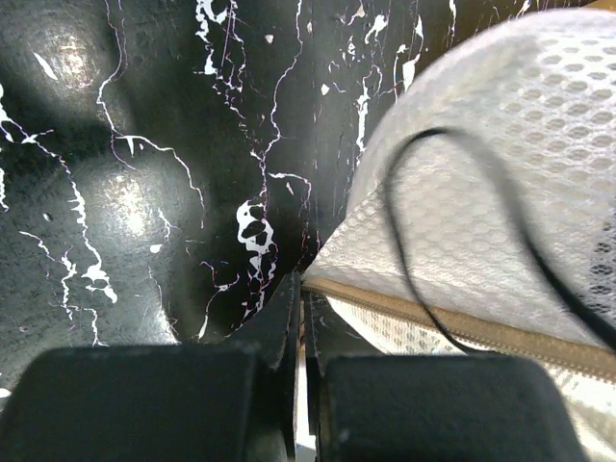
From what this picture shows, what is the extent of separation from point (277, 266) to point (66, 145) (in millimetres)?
150

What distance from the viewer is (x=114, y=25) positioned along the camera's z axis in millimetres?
149

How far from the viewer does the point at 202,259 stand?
0.739ft

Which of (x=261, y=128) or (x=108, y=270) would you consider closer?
(x=108, y=270)

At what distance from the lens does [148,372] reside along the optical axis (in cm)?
3.3

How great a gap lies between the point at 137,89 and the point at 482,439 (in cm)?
18.1

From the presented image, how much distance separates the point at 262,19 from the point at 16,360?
207 mm

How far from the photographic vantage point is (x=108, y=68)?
0.154 m

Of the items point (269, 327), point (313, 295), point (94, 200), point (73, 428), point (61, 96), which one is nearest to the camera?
point (73, 428)

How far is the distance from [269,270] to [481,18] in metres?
0.262

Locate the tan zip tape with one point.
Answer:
(472, 328)

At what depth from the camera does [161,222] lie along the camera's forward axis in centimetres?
19.8

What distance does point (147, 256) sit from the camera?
20.1cm

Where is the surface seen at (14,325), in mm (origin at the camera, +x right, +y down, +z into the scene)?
(-138, 43, 173)

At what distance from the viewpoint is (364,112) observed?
25.9 cm

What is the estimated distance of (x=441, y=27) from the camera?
27.3cm

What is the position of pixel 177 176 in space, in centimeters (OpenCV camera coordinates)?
(-6.8, -3.0, 19.3)
